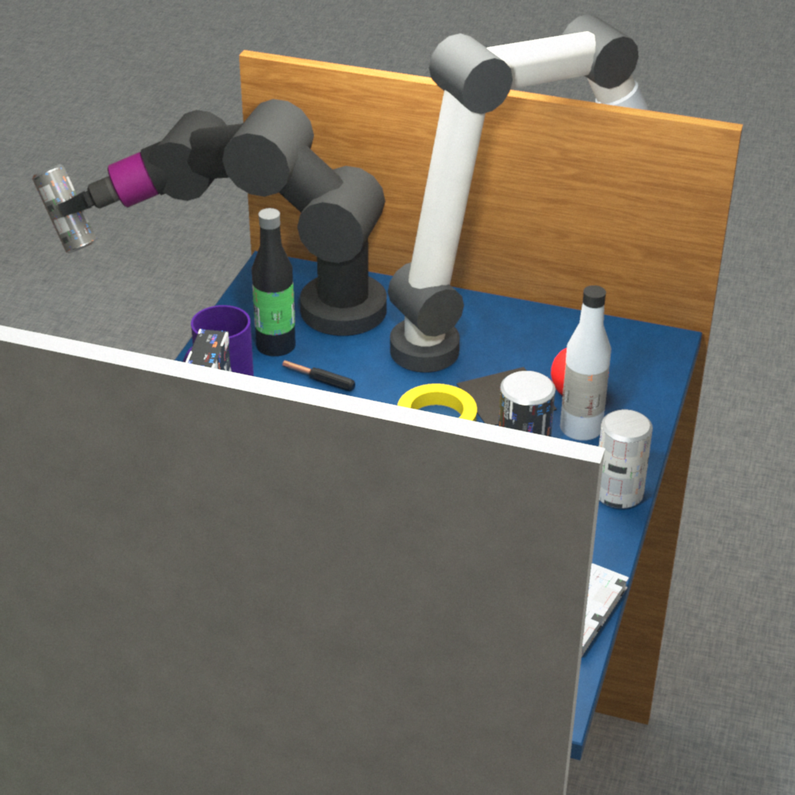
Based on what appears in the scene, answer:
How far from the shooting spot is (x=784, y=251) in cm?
430.5

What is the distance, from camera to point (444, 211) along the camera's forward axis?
2.186 m

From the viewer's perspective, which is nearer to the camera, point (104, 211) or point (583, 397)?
point (583, 397)

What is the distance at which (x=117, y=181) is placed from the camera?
2.436 meters

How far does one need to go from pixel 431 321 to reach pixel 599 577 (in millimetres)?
502

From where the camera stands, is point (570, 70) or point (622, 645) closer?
point (570, 70)

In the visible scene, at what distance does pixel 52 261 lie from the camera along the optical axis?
13.921ft

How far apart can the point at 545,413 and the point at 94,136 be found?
119.83 inches

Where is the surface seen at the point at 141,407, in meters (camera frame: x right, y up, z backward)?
(-0.231, -0.009, -1.408)

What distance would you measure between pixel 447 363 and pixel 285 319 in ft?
0.814

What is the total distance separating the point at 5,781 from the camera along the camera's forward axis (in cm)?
184.5

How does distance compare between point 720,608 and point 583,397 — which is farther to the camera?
point 720,608

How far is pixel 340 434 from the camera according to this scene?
53.20 inches

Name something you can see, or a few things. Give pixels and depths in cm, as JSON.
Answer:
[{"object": "screwdriver", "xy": [324, 376], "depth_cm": 228.4}]

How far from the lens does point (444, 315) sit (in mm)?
2272

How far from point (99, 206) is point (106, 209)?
2079 mm

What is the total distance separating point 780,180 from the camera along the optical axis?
181.63 inches

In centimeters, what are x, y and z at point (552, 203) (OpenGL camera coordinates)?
(23.4, 29.4, -236.4)
